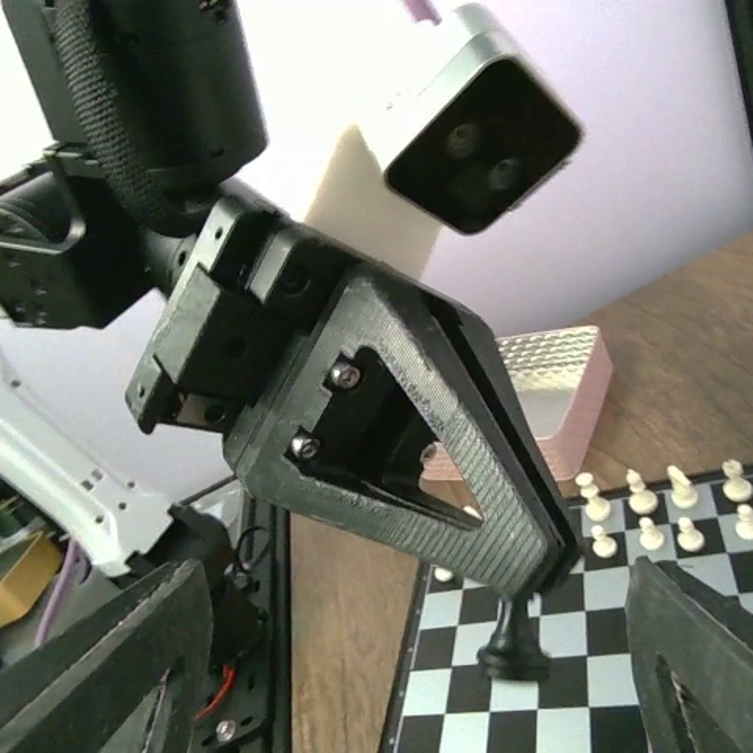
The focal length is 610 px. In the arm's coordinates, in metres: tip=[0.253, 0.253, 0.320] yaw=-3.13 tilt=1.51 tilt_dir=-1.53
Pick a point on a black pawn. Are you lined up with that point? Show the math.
Black pawn: at (510, 658)
Where the gripper would land if lowered vertically: below the image
Error right in the image ≈ 0.003 m
Error up in the image ≈ 0.014 m
Image right, in the arm's axes = (cos(yaw), sin(yaw)) = (cos(-3.13), sin(-3.13)) = (-1.000, -0.012)
Image up, in the arm's axes = (-sin(yaw), cos(yaw)) = (0.012, -1.000)
Move = error right × image right + error up × image up = 0.003 × (-1.000, -0.012) + 0.014 × (0.012, -1.000) = (-0.003, -0.014) m
Goal = tip + move = (0.253, 0.253) + (-0.003, -0.014) = (0.250, 0.239) m
Distance to move = √((-0.003)² + (-0.014)²) = 0.014 m
Lined up (within 0.02 m)? 0.014 < 0.02, so yes
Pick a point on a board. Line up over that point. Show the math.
Board: at (444, 709)
Where the gripper would land if lowered vertically: below the image
Error right in the image ≈ -0.108 m
Error up in the image ≈ 0.176 m
Image right, in the arm's axes = (cos(yaw), sin(yaw)) = (cos(-3.13), sin(-3.13)) = (-1.000, -0.012)
Image up, in the arm's axes = (-sin(yaw), cos(yaw)) = (0.012, -1.000)
Move = error right × image right + error up × image up = -0.108 × (-1.000, -0.012) + 0.176 × (0.012, -1.000) = (0.110, -0.175) m
Goal = tip + move = (0.253, 0.253) + (0.110, -0.175) = (0.363, 0.078) m
Distance to move = √(0.110² + (-0.175)²) = 0.207 m
Lined up before the move (within 0.02 m)? 0.207 ≥ 0.02, so no
